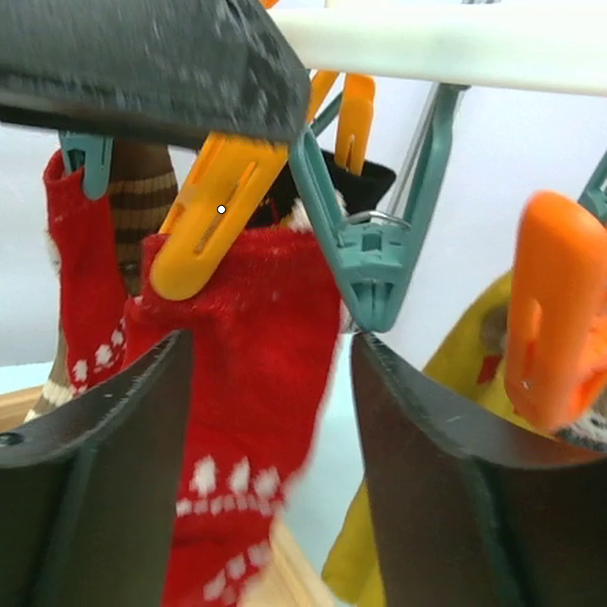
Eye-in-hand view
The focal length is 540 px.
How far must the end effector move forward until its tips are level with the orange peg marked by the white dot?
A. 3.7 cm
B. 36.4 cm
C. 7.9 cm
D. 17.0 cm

A

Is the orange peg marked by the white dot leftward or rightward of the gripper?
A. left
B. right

A

